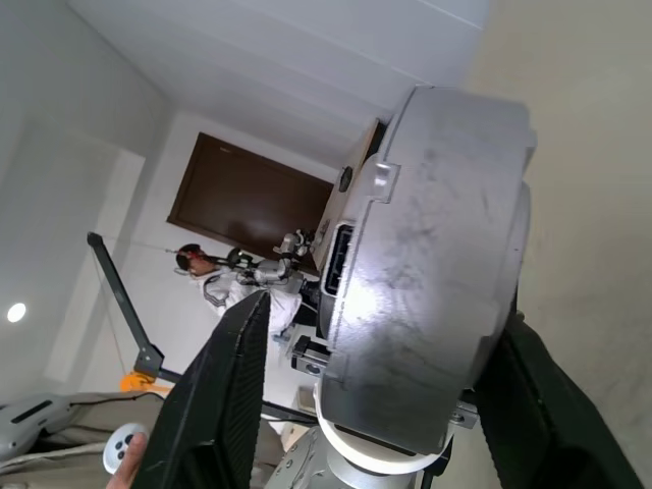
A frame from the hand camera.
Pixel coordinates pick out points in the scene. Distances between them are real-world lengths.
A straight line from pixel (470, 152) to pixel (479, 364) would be 1.6 inches long.
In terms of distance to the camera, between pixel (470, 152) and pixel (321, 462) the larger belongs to pixel (321, 462).
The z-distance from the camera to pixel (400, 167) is 3.1 inches.
